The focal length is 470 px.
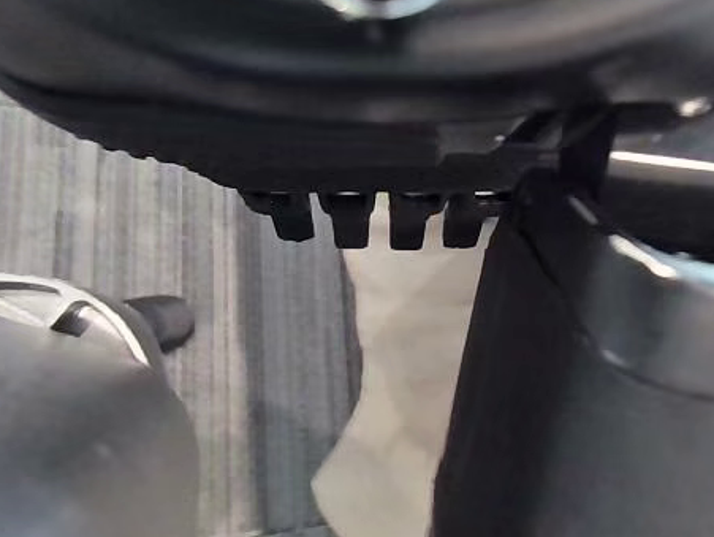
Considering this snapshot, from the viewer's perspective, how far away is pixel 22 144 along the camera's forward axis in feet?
1.777

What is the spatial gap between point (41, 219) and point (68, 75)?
57.7 cm

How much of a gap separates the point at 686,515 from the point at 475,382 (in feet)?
0.093

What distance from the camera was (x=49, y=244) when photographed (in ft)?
1.753

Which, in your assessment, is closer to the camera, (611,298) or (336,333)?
(611,298)

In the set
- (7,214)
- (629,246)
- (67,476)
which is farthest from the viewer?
(7,214)

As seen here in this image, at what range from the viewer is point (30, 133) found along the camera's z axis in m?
0.545

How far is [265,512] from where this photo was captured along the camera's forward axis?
54.4 cm

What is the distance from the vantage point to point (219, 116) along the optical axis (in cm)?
5.7

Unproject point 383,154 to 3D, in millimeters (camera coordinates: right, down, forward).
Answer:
(4, -16, 67)

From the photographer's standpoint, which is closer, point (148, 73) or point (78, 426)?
point (148, 73)

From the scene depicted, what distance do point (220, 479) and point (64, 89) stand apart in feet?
1.840

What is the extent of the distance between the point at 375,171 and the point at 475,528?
5.5 cm

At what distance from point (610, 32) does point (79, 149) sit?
2.033 feet

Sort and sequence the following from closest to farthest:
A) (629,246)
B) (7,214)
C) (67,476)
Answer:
(629,246)
(67,476)
(7,214)

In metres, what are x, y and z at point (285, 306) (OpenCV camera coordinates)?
(-0.086, 0.047, 0.580)

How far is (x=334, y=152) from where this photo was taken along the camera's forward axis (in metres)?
0.068

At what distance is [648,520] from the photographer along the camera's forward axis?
5.2 centimetres

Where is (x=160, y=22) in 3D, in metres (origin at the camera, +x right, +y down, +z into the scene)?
(-0.018, -0.023, 0.045)

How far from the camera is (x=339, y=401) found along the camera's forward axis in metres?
0.580

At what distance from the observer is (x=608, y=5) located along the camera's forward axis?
42 millimetres

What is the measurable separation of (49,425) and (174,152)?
0.068 metres

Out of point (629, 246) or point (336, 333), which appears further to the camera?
point (336, 333)
